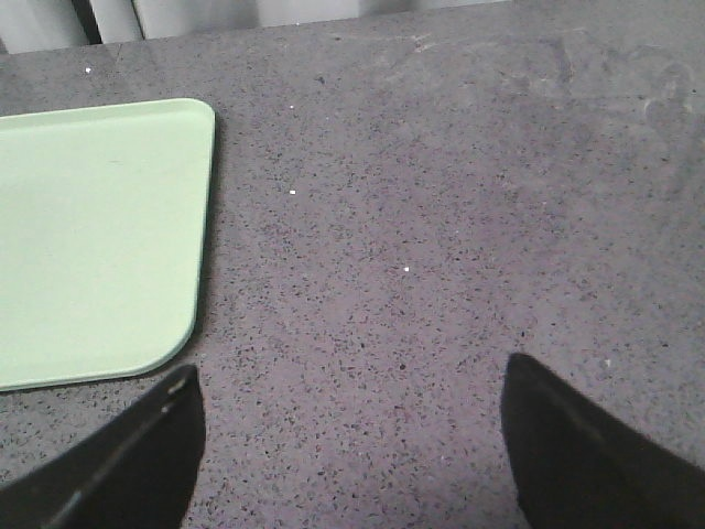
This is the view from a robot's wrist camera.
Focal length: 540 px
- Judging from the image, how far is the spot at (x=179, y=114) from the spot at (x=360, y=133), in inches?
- 6.4 in
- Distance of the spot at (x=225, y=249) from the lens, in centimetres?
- 37.8 cm
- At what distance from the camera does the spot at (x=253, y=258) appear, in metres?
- 0.371 m
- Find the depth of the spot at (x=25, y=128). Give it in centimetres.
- 47.9 cm
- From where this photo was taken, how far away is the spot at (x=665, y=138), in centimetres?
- 42.8 cm
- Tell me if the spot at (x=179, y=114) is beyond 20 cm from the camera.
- Yes
